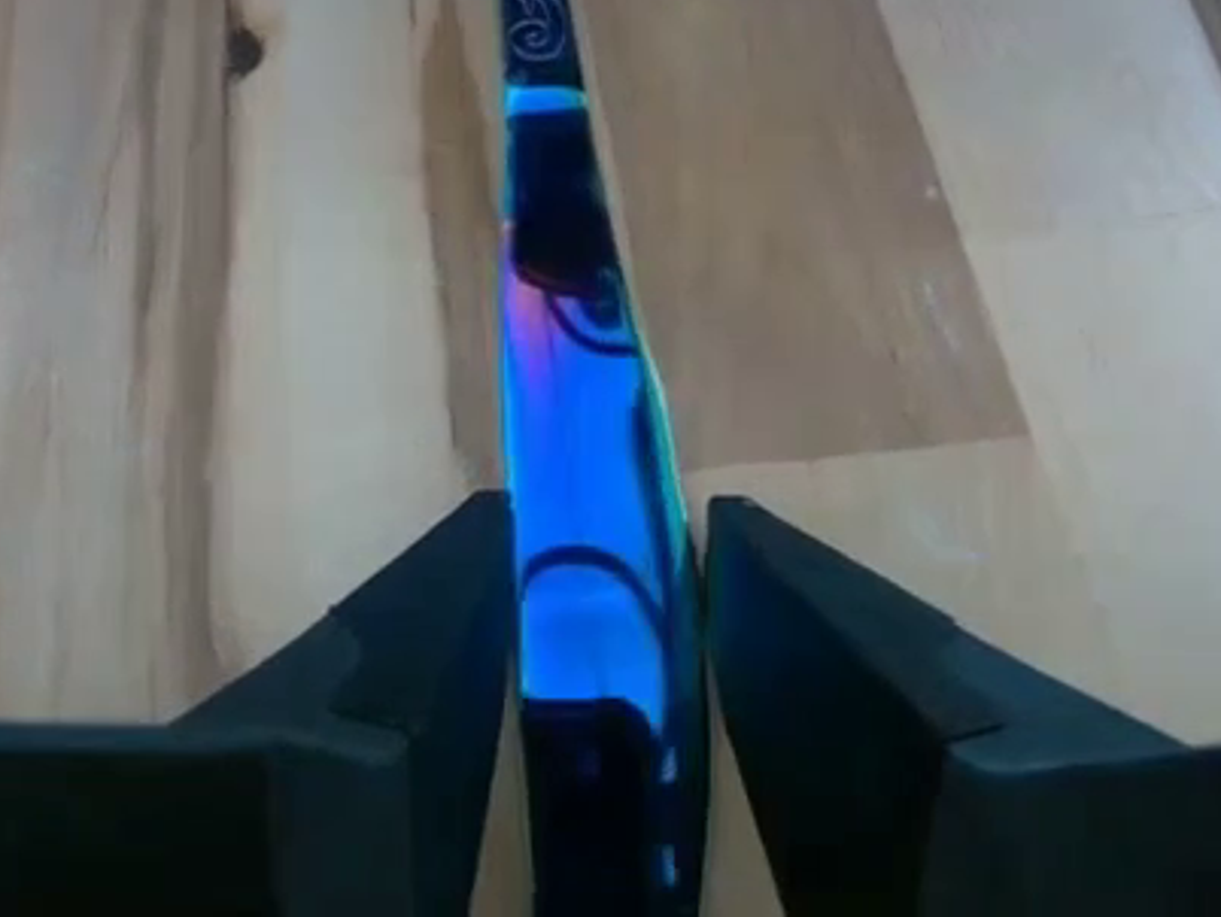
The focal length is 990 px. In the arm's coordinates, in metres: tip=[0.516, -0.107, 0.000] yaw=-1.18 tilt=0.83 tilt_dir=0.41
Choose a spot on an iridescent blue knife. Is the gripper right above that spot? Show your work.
Iridescent blue knife: pixel (566, 432)
Spot straight below the gripper: (603, 551)
Error right in the picture ≈ -0.004 m
Error up in the picture ≈ 0.011 m
Picture right, in the arm's axes = (cos(yaw), sin(yaw)) = (cos(-1.18), sin(-1.18)) = (0.381, -0.925)
Picture up, in the arm's axes = (-sin(yaw), cos(yaw)) = (0.925, 0.381)
Move = error right * picture right + error up * picture up = -0.004 * (0.381, -0.925) + 0.011 * (0.925, 0.381) = (0.009, 0.008) m
Goal = tip + move = (0.516, -0.107) + (0.009, 0.008) = (0.525, -0.099) m
Length of the move = sqrt(0.009^2 + 0.008^2) = 0.012 m
Lined up (within 0.02 m)? 0.012 < 0.02, so yes
